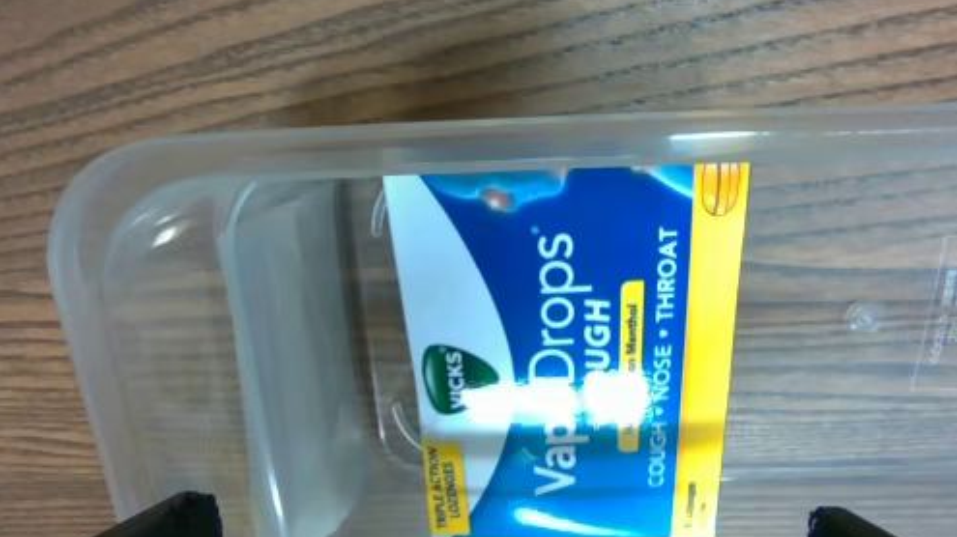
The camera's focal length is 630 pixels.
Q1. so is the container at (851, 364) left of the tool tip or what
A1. no

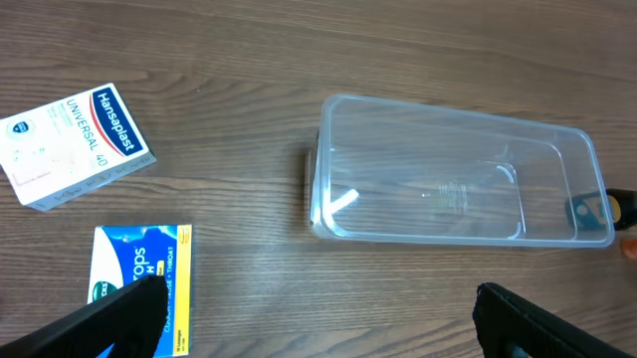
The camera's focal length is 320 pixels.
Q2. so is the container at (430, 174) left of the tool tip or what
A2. no

